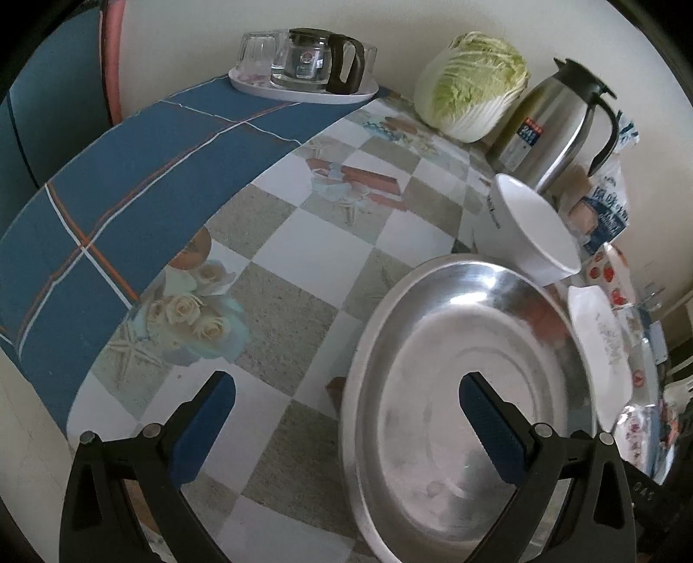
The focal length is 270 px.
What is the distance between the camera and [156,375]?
4.62 inches

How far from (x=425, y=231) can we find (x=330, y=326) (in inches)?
5.03

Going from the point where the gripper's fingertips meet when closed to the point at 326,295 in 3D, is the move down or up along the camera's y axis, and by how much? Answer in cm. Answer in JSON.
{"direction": "up", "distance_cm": 3.6}

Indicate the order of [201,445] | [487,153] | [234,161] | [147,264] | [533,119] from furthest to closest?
[487,153]
[533,119]
[234,161]
[147,264]
[201,445]

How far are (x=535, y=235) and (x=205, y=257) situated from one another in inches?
12.61

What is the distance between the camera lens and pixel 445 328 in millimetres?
180

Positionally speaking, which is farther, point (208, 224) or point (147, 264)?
point (208, 224)

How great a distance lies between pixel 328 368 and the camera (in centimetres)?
14.7

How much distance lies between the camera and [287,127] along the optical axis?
25.8 centimetres

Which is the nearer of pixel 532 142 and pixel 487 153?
pixel 532 142

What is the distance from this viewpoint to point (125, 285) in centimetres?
13.4

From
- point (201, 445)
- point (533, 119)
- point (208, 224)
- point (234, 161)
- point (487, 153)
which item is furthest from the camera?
point (487, 153)

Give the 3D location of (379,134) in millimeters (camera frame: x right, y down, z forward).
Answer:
(44, -209, 294)

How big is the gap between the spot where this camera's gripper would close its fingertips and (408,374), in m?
0.049

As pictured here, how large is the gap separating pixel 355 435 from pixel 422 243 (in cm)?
16.5

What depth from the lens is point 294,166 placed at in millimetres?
223

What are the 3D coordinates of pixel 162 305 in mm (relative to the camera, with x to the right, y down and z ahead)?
(-113, 5, 136)

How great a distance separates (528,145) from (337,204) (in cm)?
34.0

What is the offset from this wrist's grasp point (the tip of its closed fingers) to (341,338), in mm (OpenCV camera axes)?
(-2, -10, 27)

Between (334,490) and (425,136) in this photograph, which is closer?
(334,490)

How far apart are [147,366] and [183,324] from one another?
35 millimetres

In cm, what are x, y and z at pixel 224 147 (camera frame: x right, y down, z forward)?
(-12.2, -15.1, 21.7)

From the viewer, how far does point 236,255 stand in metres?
0.166

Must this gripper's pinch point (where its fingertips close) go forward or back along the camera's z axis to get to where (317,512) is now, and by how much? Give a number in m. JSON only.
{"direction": "back", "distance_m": 0.025}

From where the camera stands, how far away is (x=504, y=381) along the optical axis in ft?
0.562

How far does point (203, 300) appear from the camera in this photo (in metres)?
0.146

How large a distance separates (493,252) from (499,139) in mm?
298
